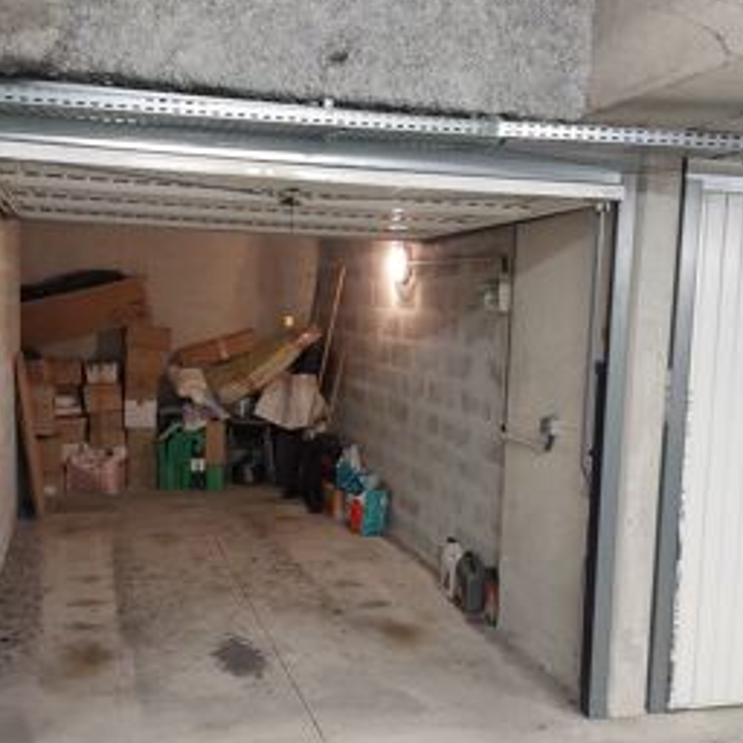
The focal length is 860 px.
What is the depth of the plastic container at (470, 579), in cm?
476.7
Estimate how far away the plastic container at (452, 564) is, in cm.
495.2
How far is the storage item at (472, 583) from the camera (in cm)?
476.7
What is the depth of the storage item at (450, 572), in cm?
495.2
